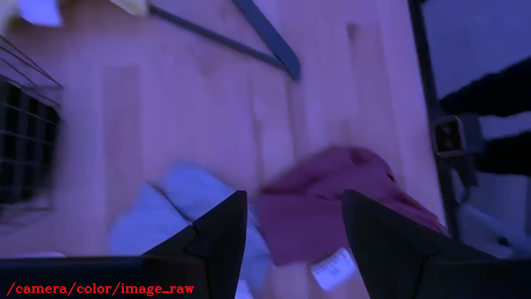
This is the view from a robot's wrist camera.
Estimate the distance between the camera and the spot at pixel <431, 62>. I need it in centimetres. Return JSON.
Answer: {"result_cm": 36.5}
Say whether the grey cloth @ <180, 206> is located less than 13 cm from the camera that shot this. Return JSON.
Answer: {"result": false}
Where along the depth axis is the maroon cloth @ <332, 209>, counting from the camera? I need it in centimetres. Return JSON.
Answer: {"result_cm": 30.5}
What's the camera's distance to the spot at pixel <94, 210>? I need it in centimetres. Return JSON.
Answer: {"result_cm": 32.2}
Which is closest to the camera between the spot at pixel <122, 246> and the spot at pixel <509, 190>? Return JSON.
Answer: {"result": "spot at pixel <122, 246>"}
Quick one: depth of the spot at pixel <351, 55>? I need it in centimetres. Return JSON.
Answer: {"result_cm": 36.1}
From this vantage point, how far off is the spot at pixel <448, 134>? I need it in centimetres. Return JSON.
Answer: {"result_cm": 31.8}
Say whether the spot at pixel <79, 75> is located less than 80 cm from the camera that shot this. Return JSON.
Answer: {"result": true}
